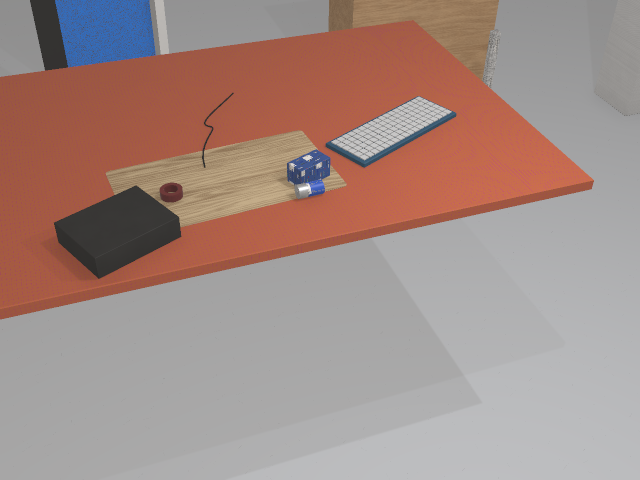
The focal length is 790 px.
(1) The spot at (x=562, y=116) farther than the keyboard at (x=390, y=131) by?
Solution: 2.01 meters
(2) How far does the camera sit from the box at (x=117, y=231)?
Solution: 1.58 meters
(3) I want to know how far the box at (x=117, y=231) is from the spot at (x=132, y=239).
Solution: 0.04 meters
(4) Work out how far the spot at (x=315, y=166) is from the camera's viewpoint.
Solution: 1.80 meters
